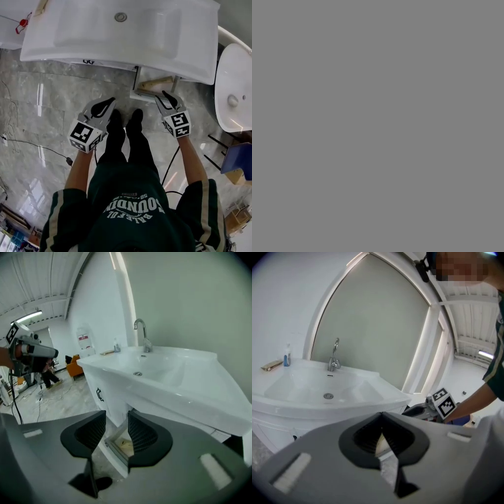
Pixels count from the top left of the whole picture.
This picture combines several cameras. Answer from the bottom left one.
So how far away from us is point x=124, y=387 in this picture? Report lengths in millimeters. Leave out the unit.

259

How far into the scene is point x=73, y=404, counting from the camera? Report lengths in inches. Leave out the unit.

44.1

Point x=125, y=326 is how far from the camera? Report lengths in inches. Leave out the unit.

26.4

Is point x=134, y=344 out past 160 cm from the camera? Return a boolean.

false

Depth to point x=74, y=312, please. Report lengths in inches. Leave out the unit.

58.2

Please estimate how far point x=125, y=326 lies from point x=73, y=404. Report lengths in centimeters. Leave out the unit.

149.0

